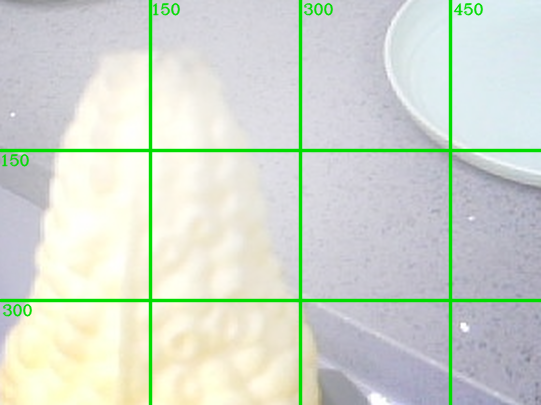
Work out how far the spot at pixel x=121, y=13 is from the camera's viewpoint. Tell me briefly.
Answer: Estimated at 63.8 centimetres.
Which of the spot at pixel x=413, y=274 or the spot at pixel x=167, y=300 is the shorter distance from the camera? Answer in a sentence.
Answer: The spot at pixel x=167, y=300 is the nearer one.
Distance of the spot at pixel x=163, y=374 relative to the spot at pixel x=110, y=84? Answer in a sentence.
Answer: I get 3.2 centimetres.
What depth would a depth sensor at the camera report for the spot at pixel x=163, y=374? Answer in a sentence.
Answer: The camera is 8.9 centimetres from the spot at pixel x=163, y=374.
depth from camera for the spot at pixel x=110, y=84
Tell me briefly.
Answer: Looks like 9.8 centimetres.
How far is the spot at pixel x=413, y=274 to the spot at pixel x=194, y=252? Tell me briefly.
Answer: Looks like 39.6 centimetres.
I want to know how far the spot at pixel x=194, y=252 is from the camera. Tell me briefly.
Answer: About 9.1 centimetres from the camera.
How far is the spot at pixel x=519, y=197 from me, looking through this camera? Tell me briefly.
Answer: Depth: 49.5 centimetres.
